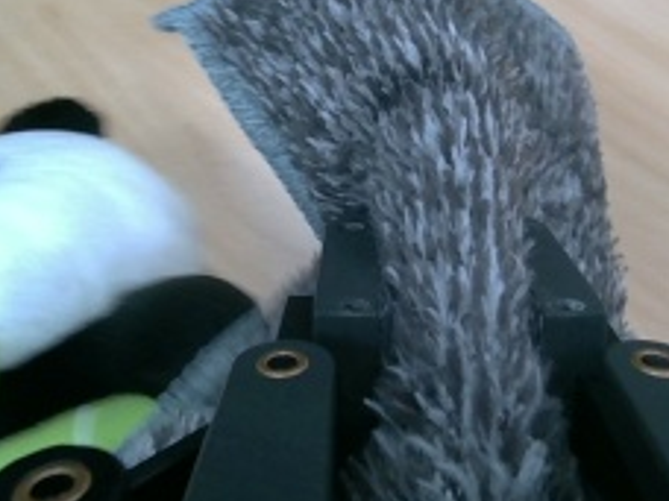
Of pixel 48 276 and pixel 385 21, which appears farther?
pixel 48 276

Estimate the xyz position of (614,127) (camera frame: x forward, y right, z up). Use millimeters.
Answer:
(252, 115, 51)

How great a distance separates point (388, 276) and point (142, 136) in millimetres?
229

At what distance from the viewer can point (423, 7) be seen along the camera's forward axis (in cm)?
11.3

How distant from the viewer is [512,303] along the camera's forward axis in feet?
0.257

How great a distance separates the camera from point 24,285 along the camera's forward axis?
6.25 inches

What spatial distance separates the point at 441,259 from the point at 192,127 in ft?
0.732

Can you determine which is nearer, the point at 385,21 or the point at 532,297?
the point at 532,297

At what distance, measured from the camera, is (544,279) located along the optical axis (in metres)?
0.081

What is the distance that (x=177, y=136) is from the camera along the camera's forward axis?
0.284 metres

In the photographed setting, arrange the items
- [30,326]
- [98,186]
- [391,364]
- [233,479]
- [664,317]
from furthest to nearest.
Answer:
[664,317]
[98,186]
[30,326]
[391,364]
[233,479]

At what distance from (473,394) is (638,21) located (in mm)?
259

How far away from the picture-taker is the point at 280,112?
0.109 meters

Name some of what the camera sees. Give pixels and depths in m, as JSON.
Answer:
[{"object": "cloth", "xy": [450, 124], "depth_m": 0.094}]

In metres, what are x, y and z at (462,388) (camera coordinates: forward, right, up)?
(0.074, 0.015, -0.016)

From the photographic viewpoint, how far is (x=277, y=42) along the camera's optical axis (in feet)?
0.376

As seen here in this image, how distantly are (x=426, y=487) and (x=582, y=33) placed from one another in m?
0.257

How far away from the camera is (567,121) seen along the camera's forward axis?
0.109 metres
